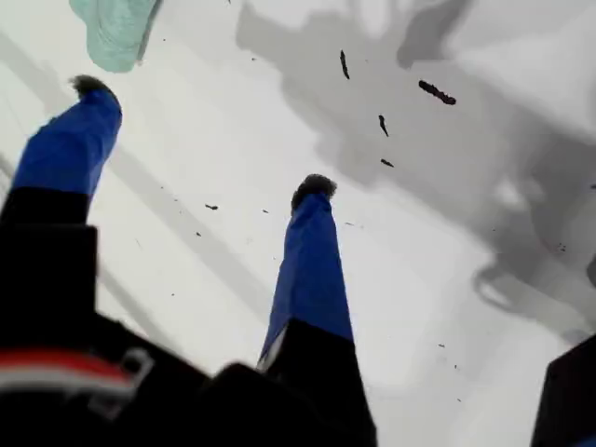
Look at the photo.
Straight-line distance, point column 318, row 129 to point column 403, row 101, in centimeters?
4.1
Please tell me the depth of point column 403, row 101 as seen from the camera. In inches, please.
6.8
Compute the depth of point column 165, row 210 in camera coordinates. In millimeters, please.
287
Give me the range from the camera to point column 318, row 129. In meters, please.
0.199
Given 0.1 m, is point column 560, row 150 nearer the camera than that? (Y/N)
N
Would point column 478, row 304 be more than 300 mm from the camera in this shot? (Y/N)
N
